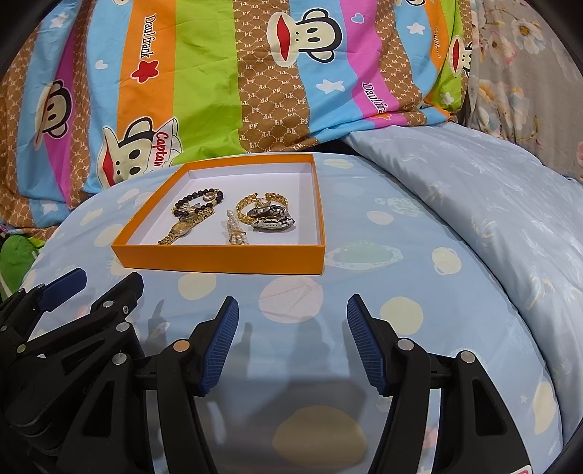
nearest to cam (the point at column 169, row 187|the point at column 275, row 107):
the point at column 169, row 187
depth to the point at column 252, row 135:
396mm
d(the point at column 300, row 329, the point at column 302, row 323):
5mm
